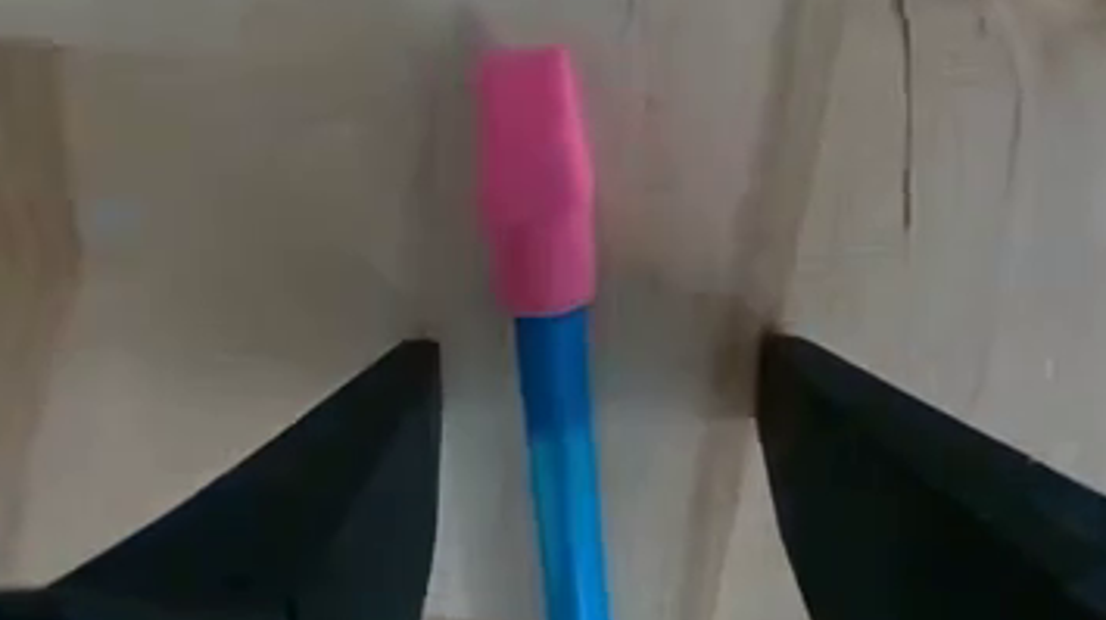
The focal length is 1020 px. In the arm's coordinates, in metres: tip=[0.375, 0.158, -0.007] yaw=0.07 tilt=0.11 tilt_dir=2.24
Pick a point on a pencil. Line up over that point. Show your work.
Pencil: pixel (553, 394)
Where the gripper would land: (619, 382)
Error right in the image ≈ -0.007 m
Error up in the image ≈ 0.001 m
Image right, in the arm's axes = (cos(yaw), sin(yaw)) = (cos(0.07), sin(0.07)) = (0.998, 0.070)
Image up, in the arm's axes = (-sin(yaw), cos(yaw)) = (-0.070, 0.998)
Move = error right × image right + error up × image up = -0.007 × (0.998, 0.070) + 0.001 × (-0.070, 0.998) = (-0.007, 0.001) m
Target = tip + move = (0.375, 0.158) + (-0.007, 0.001) = (0.368, 0.159) m
Length of the move = √((-0.007)² + 0.001²) = 0.007 m
Lined up before the move (within 0.02 m)? 0.007 < 0.02, so yes
